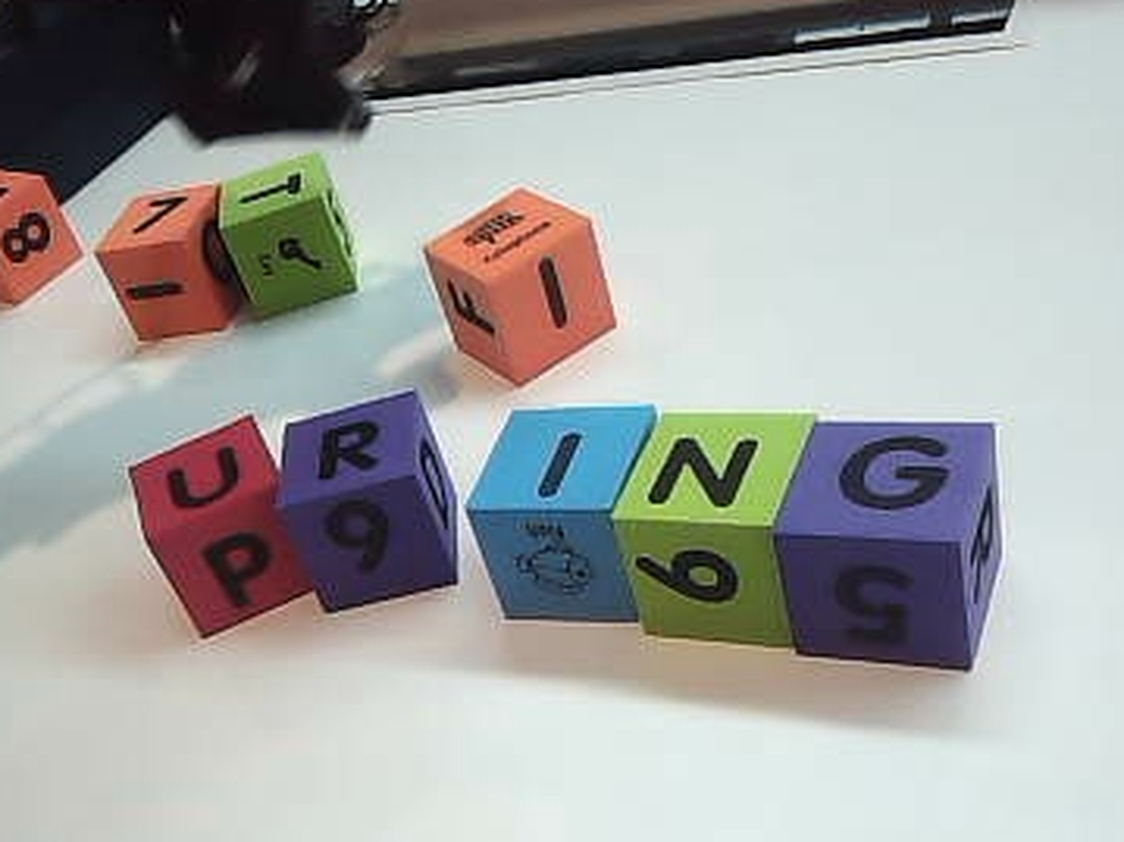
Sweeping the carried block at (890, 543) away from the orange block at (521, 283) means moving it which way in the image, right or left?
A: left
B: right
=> B: right
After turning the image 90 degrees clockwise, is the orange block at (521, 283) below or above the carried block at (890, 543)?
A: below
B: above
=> B: above
